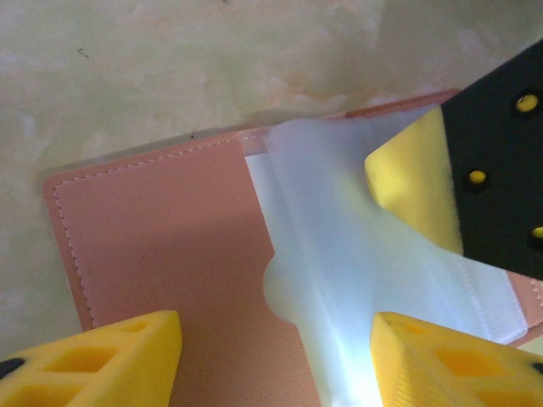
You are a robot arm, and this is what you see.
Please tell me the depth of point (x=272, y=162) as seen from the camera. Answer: 117 mm
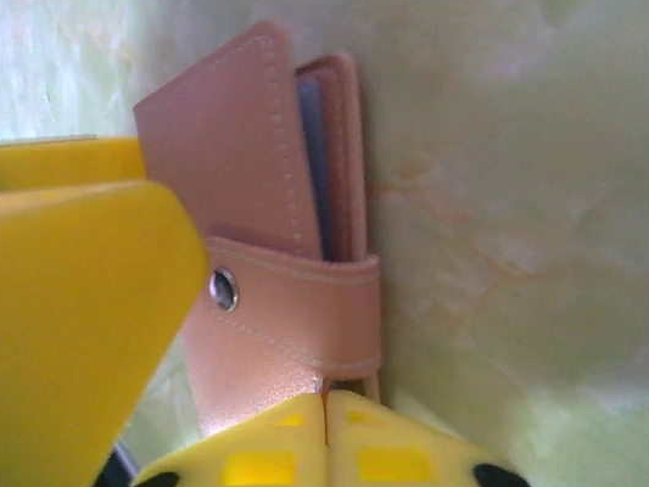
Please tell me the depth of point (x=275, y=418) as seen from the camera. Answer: 80 mm
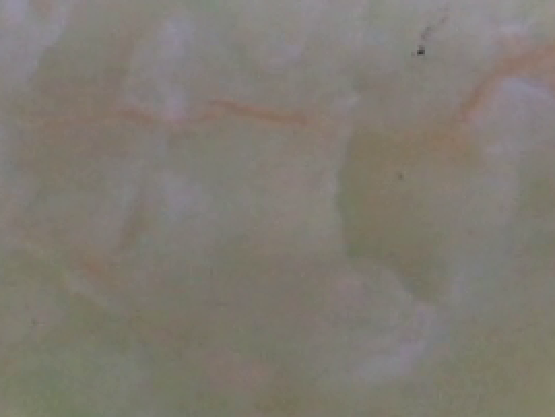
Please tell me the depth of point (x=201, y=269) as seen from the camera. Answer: 97 mm
